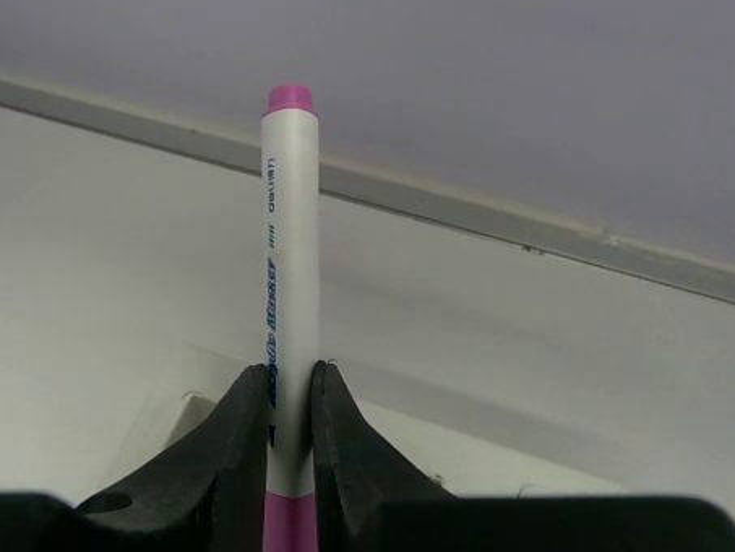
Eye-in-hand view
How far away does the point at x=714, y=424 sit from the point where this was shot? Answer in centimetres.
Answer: Approx. 32.6 cm.
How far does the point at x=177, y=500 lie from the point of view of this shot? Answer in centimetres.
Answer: Approx. 7.3 cm.
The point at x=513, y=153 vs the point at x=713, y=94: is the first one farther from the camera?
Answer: Yes.
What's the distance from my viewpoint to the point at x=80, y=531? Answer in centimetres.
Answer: Approx. 3.8 cm.
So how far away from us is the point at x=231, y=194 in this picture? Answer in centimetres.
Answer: Approx. 40.9 cm.
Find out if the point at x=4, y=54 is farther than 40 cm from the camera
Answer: Yes.
